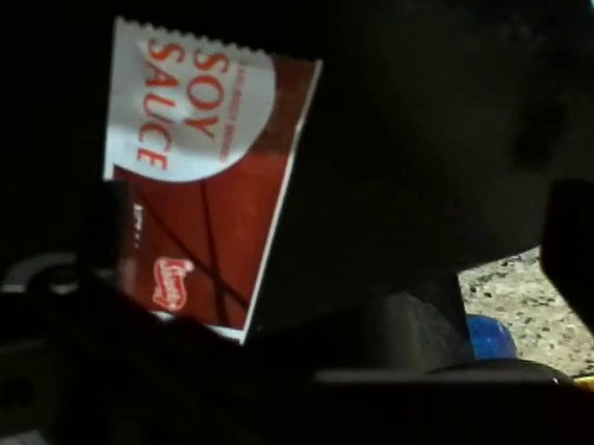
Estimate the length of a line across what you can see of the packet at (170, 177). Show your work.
Physical size ≈ 4.3 cm
Edge pixels: (104, 163), (281, 201)
Size in the image = sqrt((281 - 104)^2 + (201 - 163)^2) = 181 px
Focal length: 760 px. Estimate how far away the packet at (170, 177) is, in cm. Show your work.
Depth = focal length * physical size / size in the image = 760 * 4.3 / 181 = 18.1 cm
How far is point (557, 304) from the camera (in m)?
0.587
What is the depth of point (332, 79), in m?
0.162
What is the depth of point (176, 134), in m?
0.174
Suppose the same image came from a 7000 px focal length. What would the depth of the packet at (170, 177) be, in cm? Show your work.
Depth = focal length * physical size / size in the image = 7000 * 4.3 / 181 = 166.3 cm
